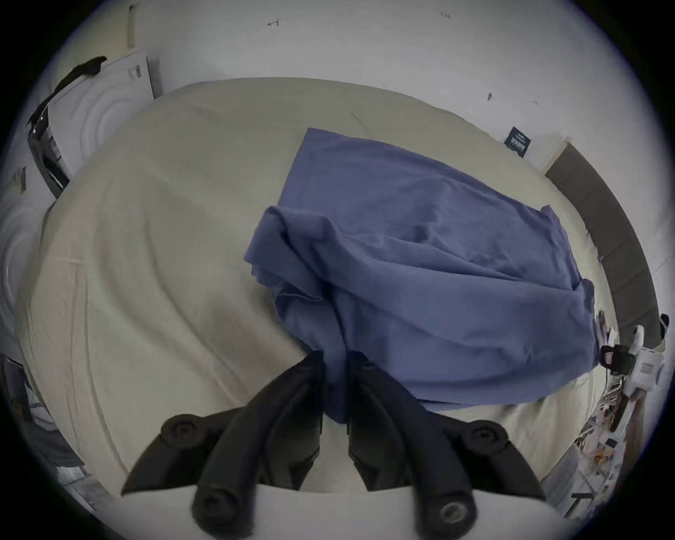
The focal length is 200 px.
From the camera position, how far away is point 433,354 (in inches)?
4.63

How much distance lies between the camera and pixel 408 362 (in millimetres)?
114

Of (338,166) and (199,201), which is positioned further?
(338,166)

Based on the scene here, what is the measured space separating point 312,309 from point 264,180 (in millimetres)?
134

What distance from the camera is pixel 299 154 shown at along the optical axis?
0.196m

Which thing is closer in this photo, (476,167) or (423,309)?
(423,309)

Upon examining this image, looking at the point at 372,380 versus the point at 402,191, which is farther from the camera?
the point at 402,191

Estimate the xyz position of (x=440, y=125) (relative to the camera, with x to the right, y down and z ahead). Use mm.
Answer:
(271, -385, 390)

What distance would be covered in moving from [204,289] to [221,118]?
1.045 feet

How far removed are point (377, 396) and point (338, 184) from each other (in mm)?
175

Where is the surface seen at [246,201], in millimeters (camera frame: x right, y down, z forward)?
(-81, -61, 157)

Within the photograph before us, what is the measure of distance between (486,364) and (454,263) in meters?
0.088

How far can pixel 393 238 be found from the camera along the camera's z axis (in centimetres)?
14.9

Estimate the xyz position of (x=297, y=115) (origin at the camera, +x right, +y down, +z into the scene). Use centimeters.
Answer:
(-6.6, -25.7, 26.0)

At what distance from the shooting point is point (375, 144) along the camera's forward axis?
226 mm

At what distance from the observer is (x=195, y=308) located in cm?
11.2

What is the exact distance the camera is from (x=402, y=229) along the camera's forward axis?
167 mm

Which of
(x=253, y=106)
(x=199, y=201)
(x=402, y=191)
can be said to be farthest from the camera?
(x=253, y=106)

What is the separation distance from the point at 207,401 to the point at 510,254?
312 millimetres

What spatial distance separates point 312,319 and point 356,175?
5.98 inches

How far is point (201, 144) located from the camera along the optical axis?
19.5 cm

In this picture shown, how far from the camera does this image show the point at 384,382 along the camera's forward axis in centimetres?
7.3

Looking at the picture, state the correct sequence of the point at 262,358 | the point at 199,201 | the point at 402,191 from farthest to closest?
the point at 402,191 → the point at 199,201 → the point at 262,358
